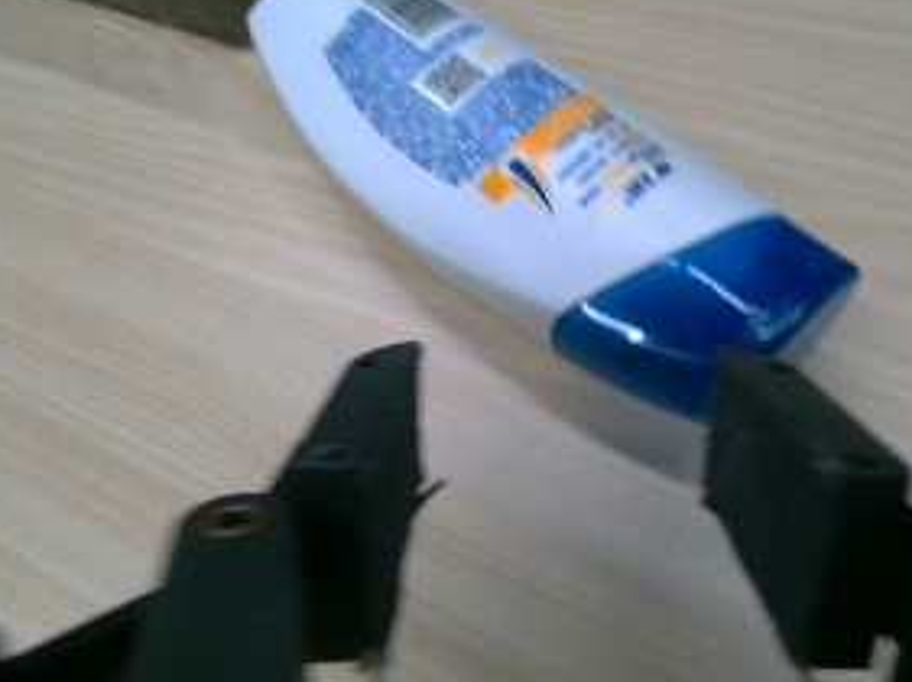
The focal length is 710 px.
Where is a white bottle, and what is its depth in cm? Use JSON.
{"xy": [598, 235], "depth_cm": 14.0}
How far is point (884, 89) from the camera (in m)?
0.201
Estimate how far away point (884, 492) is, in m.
0.068
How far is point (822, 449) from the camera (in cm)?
7.2
